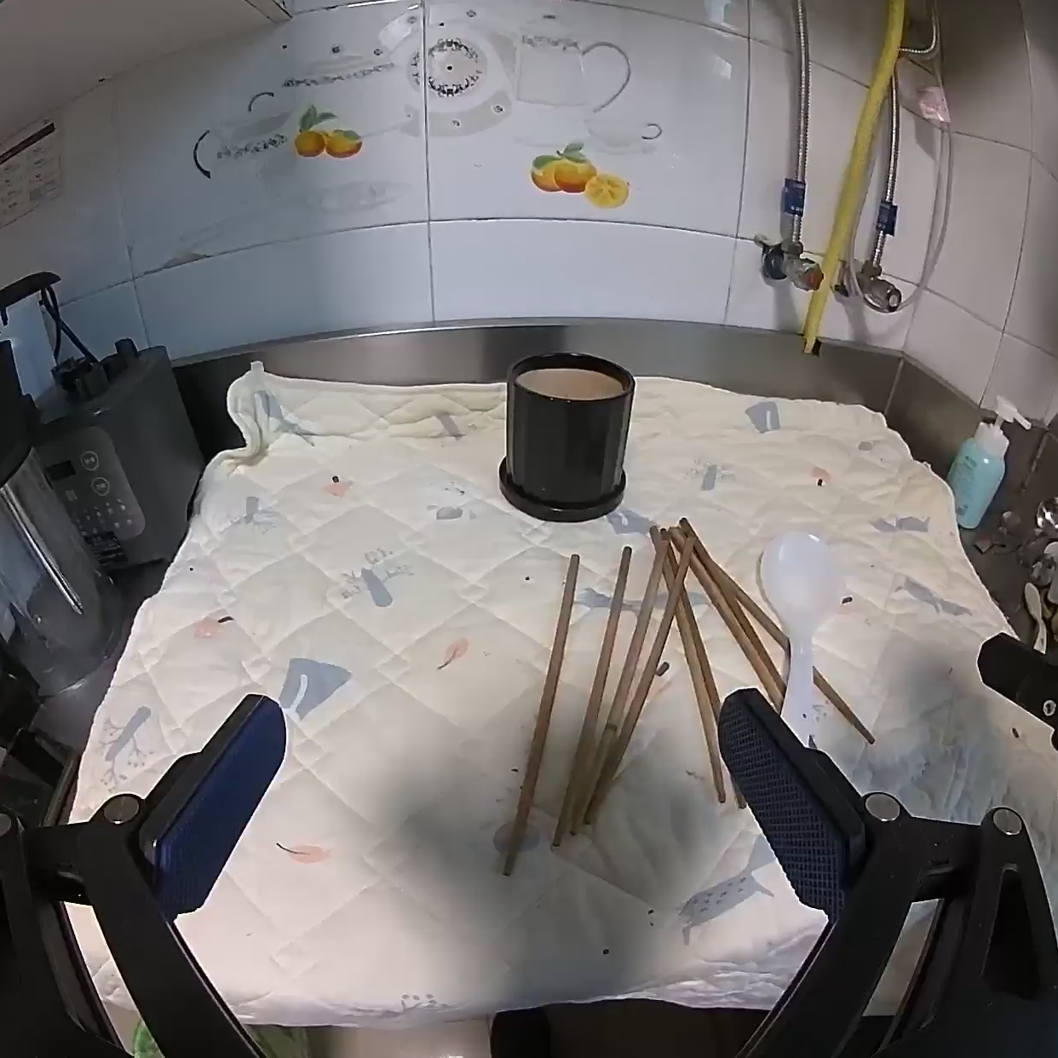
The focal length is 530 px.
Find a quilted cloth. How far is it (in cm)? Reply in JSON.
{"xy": [359, 575], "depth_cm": 38.7}
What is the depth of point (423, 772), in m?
0.272
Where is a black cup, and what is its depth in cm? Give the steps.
Location: (562, 471)
Opposite edges: (507, 431), (625, 442)
Apparent size = sqrt((625 - 507)^2 + (442 - 431)^2) = 119 px
Actual size: about 9.6 cm
Distance from the camera = focal length * actual size / apparent size = 530 * 9.6 / 119 = 42.8 cm
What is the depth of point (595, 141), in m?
0.396
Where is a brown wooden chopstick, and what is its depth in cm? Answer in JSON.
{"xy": [572, 575], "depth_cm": 38.7}
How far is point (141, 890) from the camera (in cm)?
4.7
